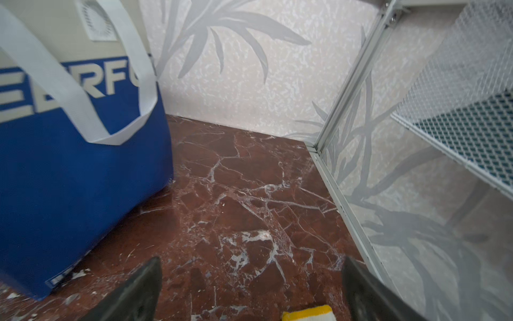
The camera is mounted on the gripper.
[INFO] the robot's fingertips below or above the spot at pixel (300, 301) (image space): Above.
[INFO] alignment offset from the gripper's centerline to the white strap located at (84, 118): Left: 15 cm, up: 5 cm.
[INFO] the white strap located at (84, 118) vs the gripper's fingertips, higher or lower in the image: Higher.
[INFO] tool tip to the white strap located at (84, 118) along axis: 9 cm.
